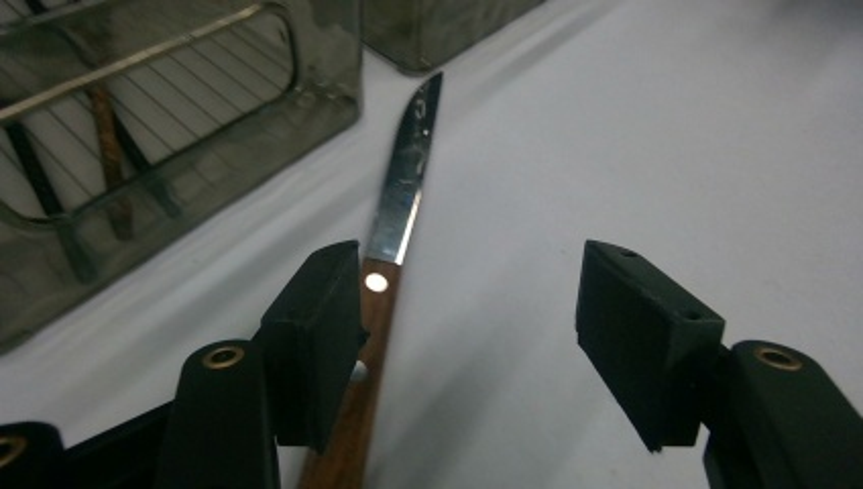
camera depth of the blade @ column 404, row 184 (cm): 17
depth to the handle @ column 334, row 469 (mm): 111
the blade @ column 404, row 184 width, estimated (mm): 14
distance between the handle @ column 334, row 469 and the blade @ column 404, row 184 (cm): 10
